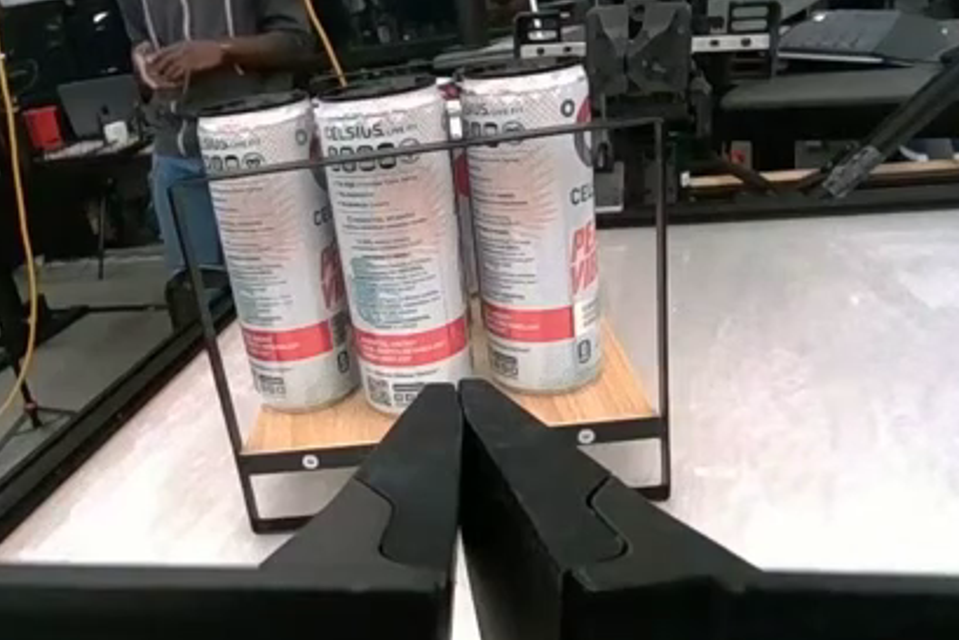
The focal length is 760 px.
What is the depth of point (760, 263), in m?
0.586
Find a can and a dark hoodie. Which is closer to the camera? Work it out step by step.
Can: at (378, 118), depth ≈ 31.5 cm
Dark hoodie: at (233, 1), depth ≈ 183.5 cm
Depths: 31.5 < 183.5
Answer: can
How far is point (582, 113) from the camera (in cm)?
33.0
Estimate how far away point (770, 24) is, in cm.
51.7
